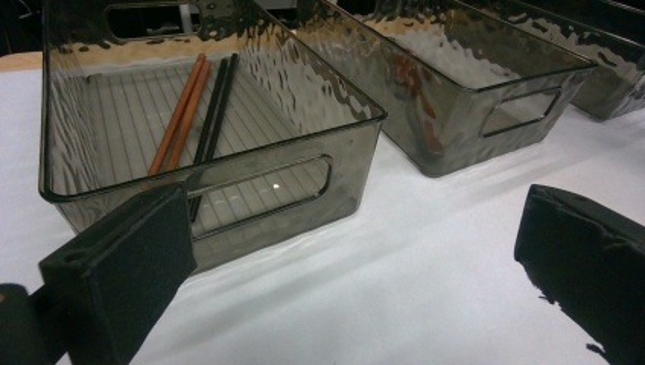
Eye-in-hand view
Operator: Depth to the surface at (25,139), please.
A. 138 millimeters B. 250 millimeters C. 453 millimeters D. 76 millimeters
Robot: B
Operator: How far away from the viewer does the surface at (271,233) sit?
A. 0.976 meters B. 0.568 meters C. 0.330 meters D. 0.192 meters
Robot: D
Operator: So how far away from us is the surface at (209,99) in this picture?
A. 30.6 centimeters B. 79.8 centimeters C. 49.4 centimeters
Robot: A
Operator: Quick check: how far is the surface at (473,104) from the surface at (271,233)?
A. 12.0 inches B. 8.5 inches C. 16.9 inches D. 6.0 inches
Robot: D
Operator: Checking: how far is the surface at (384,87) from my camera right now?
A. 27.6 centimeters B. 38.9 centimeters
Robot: A
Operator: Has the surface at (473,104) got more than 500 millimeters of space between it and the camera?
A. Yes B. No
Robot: B
